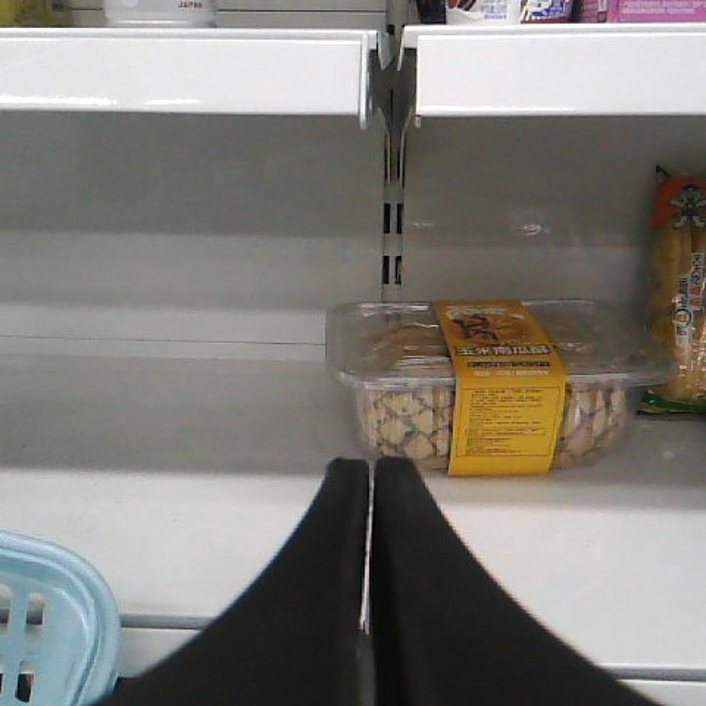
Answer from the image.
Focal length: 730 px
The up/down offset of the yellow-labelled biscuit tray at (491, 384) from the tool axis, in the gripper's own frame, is 13.6 centimetres down.
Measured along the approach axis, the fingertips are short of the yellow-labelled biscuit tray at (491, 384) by 33.2 centimetres.
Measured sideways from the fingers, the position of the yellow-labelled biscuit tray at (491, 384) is 8.1 centimetres to the right.
